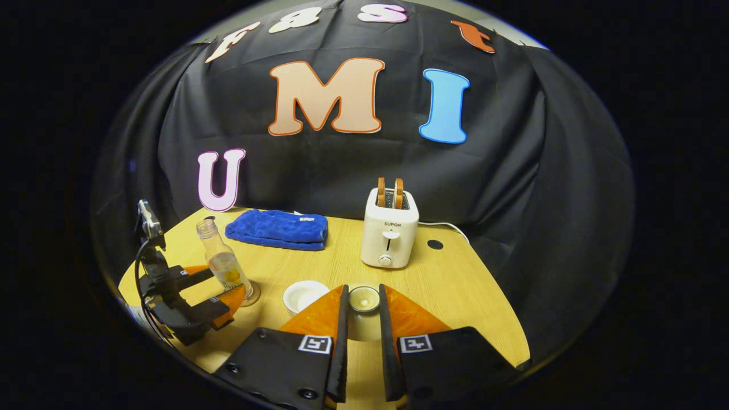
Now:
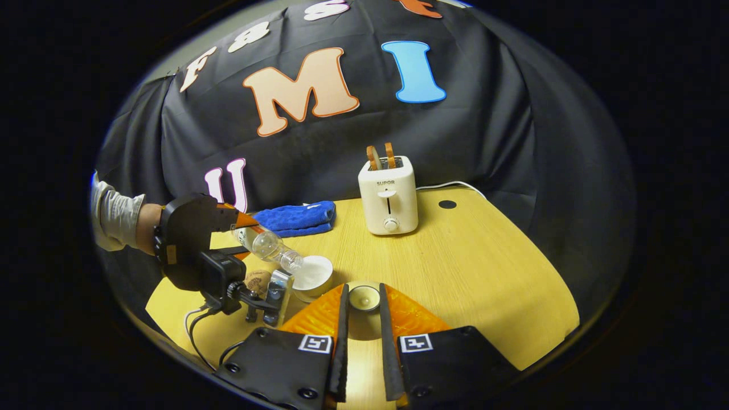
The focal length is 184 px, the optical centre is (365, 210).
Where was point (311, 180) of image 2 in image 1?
[307, 191]
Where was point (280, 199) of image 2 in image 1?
[271, 201]
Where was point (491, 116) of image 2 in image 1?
[499, 169]
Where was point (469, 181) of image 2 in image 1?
[458, 225]
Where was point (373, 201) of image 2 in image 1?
[374, 236]
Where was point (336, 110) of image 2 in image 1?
[356, 128]
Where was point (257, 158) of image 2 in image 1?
[259, 153]
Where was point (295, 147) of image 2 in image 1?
[302, 155]
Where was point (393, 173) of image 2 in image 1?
[401, 215]
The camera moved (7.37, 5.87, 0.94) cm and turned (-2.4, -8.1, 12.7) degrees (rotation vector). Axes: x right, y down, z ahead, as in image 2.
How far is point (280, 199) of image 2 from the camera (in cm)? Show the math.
Same point in image 1: (271, 201)
Lens distortion: too large to triangulate
Estimated depth ≈ 72.6 cm
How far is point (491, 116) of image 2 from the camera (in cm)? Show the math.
Same point in image 1: (499, 169)
Lens distortion: too large to triangulate
Estimated depth ≈ 41.9 cm
